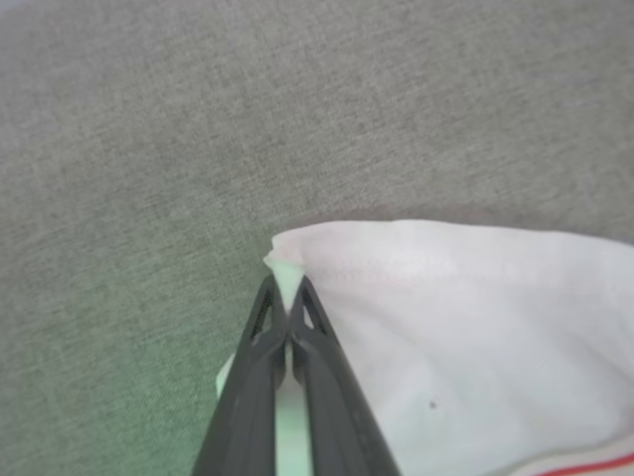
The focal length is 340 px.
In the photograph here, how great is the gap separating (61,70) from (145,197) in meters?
0.05

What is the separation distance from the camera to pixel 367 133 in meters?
0.11

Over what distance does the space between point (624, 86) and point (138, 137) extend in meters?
0.16

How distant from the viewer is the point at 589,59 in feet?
0.38

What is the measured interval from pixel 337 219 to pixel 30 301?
103 millimetres

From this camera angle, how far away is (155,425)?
0.11m

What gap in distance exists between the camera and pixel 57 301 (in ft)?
0.34

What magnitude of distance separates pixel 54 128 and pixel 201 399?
10.0 centimetres

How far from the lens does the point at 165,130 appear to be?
104 mm

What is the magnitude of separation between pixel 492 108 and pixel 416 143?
2.7cm

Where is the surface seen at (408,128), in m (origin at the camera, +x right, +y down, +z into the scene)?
(0.029, -0.035, 0.110)

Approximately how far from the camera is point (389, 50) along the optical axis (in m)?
0.11

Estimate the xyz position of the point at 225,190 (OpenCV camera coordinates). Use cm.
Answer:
(-3.0, -1.5, 10.6)

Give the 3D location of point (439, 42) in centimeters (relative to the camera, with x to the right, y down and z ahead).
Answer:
(3.9, -6.3, 11.0)

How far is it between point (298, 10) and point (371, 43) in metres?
0.03

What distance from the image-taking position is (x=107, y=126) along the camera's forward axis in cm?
10.2

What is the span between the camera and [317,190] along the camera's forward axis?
0.11 meters

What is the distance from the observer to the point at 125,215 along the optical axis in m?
0.10
